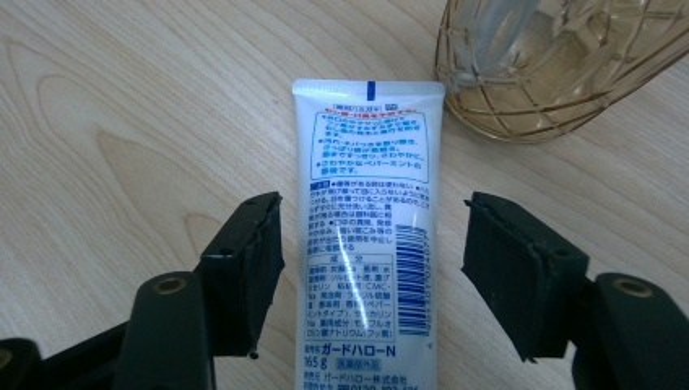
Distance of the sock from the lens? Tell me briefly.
I can't see the sock here.
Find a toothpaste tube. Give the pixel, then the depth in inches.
(369, 236), 4.2 in
